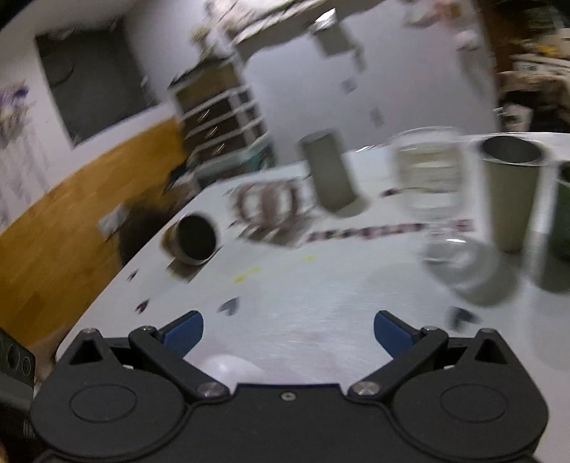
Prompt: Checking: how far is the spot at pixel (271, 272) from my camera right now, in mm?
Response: 331 millimeters.

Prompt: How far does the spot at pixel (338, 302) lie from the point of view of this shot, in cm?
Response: 25 centimeters.

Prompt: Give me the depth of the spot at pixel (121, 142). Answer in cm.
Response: 106 centimeters.

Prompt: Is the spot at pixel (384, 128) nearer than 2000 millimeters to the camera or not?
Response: Yes.

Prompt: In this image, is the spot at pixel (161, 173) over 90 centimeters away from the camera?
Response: Yes.

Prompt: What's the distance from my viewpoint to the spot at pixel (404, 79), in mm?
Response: 866 millimeters.

